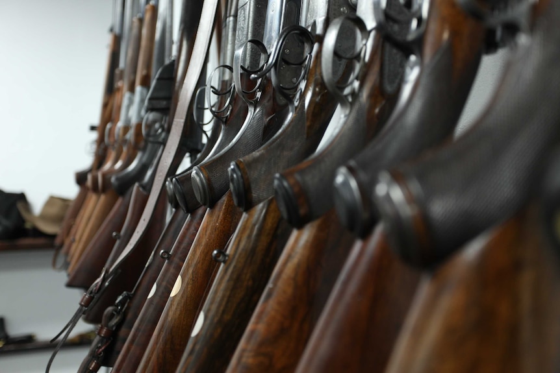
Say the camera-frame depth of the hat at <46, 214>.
The depth is 3.42 m.
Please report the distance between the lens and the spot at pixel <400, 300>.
Looks like 0.93 m.
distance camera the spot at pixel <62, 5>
Roughly 3.82 m.
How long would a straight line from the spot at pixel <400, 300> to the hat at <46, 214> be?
About 2.71 m, straight-line.
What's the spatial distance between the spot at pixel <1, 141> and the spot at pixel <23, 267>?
The distance is about 0.57 m.
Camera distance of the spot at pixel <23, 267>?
Maybe 3.53 m.
